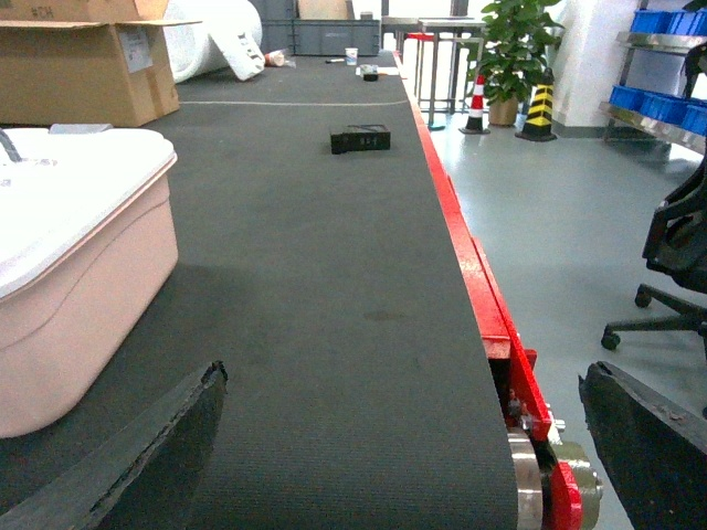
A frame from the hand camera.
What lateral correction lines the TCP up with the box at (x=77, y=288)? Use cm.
Close to 22.8 cm to the left.
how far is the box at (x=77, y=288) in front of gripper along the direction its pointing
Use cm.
About 20.4 cm.
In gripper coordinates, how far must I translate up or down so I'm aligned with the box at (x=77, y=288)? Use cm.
It's 10.7 cm down in the gripper's frame.
